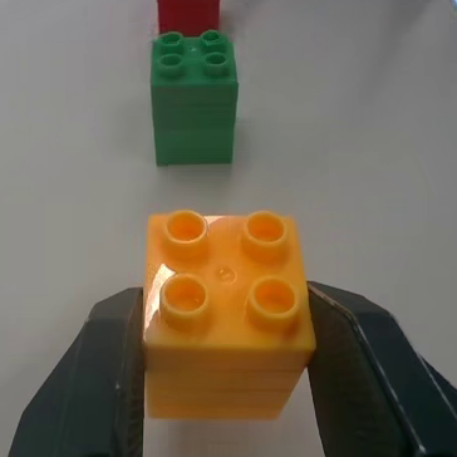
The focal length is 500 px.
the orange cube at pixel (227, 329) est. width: 1.2 inches
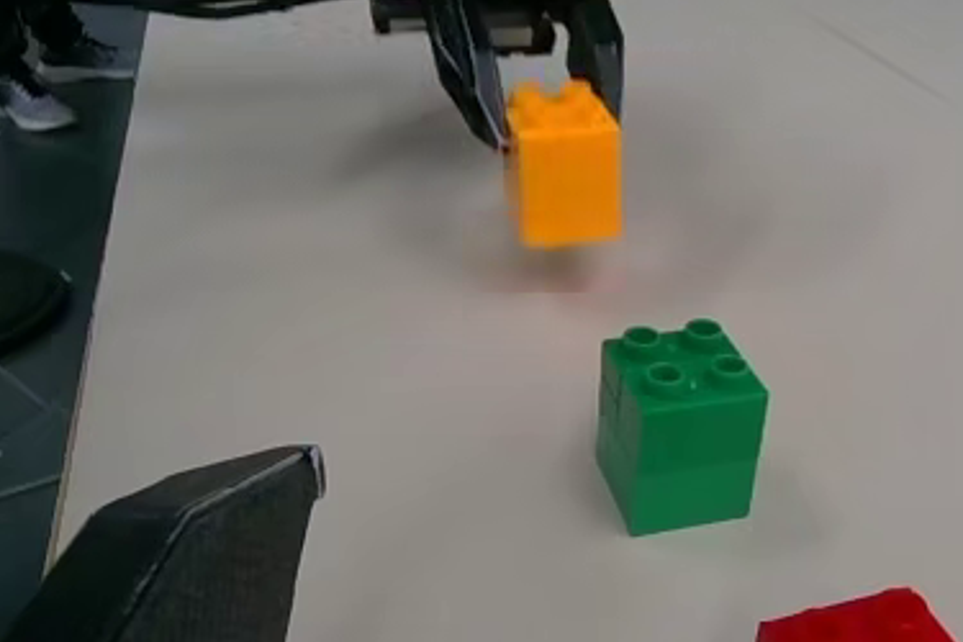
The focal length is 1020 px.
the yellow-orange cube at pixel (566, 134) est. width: 1.3 inches
